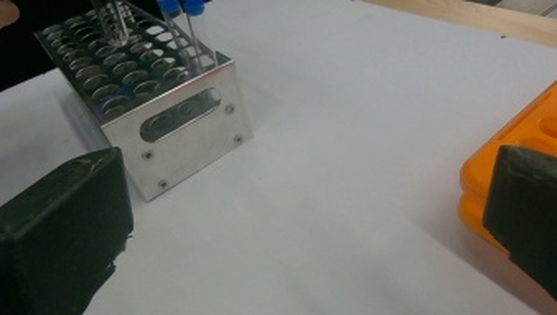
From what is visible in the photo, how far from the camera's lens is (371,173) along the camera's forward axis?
256 mm

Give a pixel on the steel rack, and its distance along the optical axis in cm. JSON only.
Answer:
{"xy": [180, 121], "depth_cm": 26.2}

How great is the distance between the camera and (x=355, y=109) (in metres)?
0.313

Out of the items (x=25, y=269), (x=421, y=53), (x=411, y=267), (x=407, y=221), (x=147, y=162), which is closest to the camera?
(x=25, y=269)

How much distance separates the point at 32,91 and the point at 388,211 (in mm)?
441

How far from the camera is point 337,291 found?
0.651 ft

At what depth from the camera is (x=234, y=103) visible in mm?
279

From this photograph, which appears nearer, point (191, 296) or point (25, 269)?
point (25, 269)

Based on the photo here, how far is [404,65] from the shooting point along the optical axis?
349 mm

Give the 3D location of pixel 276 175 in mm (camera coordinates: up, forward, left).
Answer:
(-14, 271, 2)

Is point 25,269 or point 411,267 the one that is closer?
point 25,269

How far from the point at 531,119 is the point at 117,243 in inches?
8.65

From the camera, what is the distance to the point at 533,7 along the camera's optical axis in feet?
5.714

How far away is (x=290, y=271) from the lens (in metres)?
0.212

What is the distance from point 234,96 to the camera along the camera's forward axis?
0.276 meters

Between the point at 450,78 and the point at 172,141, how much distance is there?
248 mm

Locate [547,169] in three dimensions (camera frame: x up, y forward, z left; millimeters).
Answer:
(-2, 69, -53)

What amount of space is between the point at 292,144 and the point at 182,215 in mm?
103
